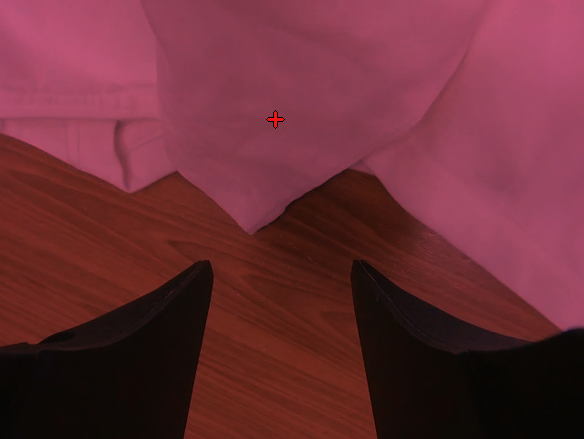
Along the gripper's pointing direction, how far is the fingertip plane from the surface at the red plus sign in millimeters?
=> 49
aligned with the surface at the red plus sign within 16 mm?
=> nope
